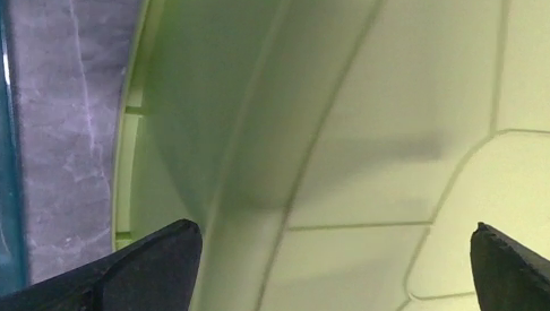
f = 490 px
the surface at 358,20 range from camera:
125mm
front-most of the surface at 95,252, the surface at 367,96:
The surface at 367,96
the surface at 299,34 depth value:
125mm
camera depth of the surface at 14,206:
203mm
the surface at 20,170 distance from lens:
197mm
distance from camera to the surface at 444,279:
204mm
